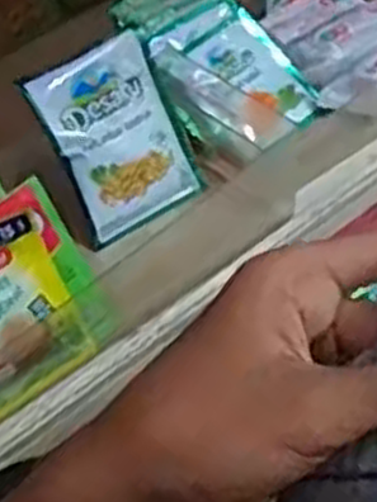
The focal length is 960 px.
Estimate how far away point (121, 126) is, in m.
0.554
